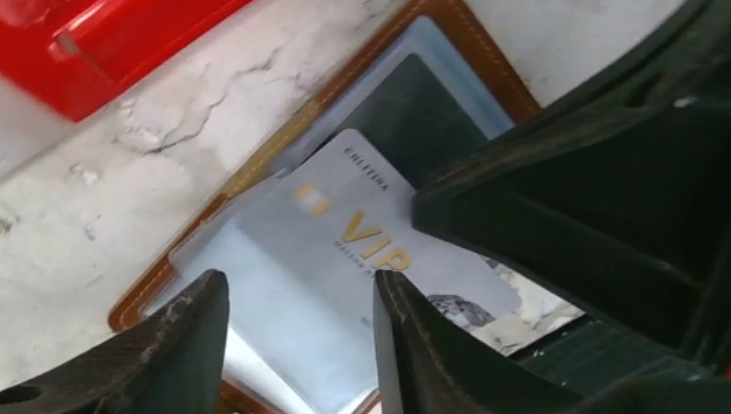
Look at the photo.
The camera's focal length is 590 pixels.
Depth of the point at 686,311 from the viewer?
14.3 cm
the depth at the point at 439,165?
20.7 cm
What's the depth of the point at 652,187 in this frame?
13.5 cm
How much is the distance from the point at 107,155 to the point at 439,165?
10.9 cm
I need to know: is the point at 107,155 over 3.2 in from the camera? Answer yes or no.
Yes
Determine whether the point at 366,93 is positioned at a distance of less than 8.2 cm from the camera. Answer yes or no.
No
